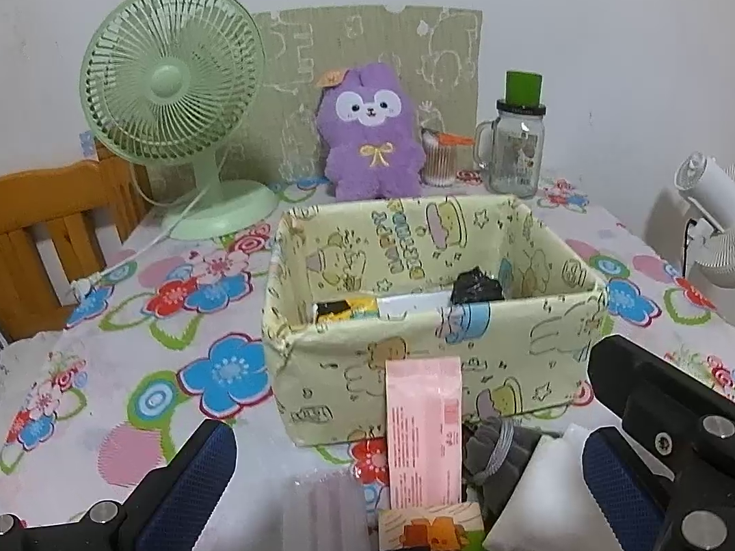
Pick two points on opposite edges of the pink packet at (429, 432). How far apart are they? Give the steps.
Physical size ≈ 3.9 cm
Edge pixels: (386, 434), (462, 432)
Size in the image = √((462 − 386)² + (434 − 432)²) = 76 px
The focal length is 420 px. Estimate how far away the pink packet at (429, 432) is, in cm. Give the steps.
Distance from the camera = focal length × physical size ÷ size in the image = 420 × 3.9 ÷ 76 = 21.6 cm
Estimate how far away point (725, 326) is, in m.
0.351
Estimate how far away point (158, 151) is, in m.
0.389
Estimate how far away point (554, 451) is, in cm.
19.6
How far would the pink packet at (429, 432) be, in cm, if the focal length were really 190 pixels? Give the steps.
Distance from the camera = focal length × physical size ÷ size in the image = 190 × 3.9 ÷ 76 = 9.8 cm
